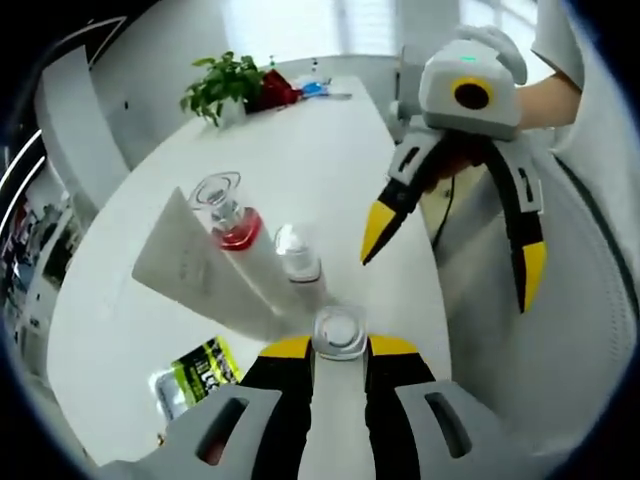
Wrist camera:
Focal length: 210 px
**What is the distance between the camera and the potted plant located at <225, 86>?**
Approx. 23.1in

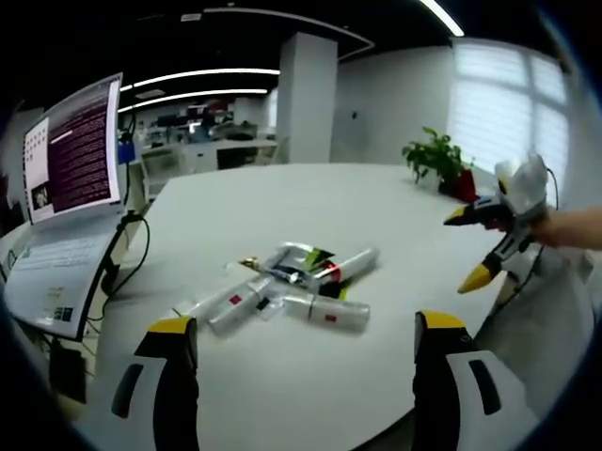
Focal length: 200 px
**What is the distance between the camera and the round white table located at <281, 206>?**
Approx. 24.4in

